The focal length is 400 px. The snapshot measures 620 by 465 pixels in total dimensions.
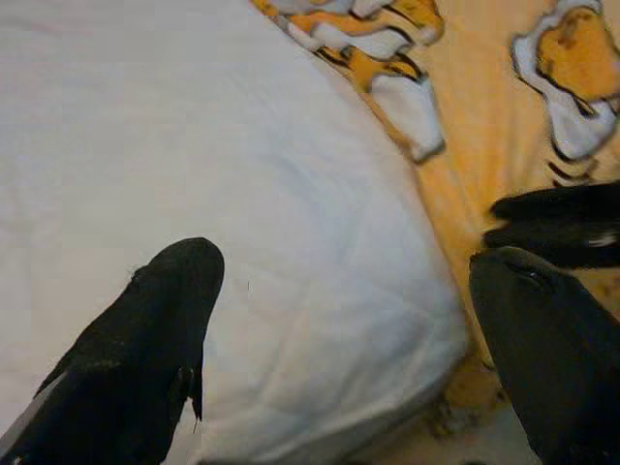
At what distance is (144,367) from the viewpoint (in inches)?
2.45

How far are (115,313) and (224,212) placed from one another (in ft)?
0.845

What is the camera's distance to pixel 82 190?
33.6 centimetres

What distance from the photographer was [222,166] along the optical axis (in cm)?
34.9

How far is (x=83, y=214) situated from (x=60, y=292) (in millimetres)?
70

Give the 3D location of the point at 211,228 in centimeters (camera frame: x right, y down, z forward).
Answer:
(-8.1, -0.6, 31.3)

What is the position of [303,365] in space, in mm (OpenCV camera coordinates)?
(-7, 93, 283)

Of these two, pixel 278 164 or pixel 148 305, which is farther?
pixel 278 164

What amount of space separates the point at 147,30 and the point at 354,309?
1.449ft

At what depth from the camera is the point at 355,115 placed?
38.2cm

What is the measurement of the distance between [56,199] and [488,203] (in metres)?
0.359

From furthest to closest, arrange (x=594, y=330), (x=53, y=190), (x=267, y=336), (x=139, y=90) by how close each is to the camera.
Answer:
1. (x=139, y=90)
2. (x=53, y=190)
3. (x=267, y=336)
4. (x=594, y=330)

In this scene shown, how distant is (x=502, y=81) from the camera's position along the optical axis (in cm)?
38.7

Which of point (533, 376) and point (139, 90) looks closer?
point (533, 376)

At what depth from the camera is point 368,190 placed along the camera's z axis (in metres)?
0.334

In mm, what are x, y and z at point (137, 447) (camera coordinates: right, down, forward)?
(-28, 34, 63)

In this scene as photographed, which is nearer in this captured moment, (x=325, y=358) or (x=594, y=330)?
(x=594, y=330)

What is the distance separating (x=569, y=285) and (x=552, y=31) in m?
0.472

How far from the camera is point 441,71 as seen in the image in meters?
0.396

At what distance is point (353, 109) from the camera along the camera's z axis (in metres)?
0.387

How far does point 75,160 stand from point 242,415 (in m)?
0.270

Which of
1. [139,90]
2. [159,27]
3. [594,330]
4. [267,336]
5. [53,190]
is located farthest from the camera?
[159,27]

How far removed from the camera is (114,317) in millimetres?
67
